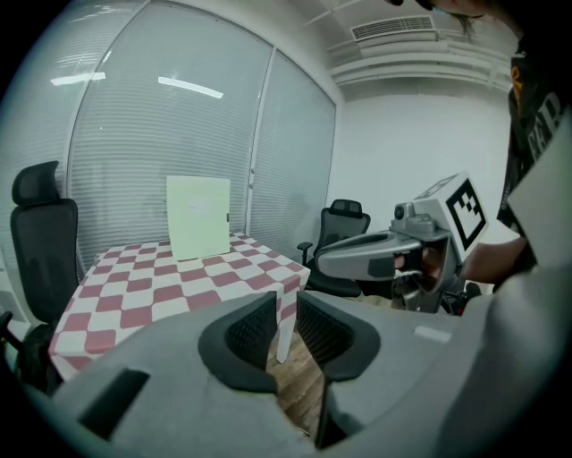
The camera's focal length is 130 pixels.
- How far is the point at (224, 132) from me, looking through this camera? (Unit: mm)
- 697 millimeters
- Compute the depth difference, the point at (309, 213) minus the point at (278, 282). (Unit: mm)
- 1082 millimeters
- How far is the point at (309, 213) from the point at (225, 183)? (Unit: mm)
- 1128 millimeters
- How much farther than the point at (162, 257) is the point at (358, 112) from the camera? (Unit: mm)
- 895 millimeters
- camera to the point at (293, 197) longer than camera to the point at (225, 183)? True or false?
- True
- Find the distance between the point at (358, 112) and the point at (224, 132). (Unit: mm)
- 1759 millimeters
